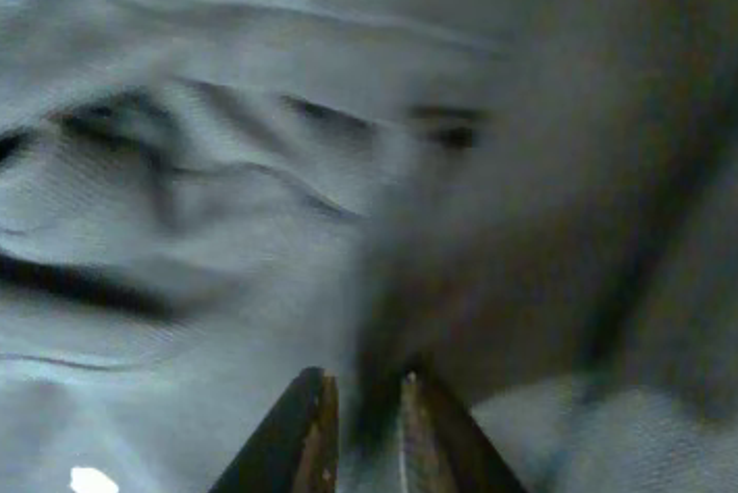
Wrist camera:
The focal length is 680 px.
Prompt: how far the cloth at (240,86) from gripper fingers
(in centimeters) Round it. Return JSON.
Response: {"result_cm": 6}

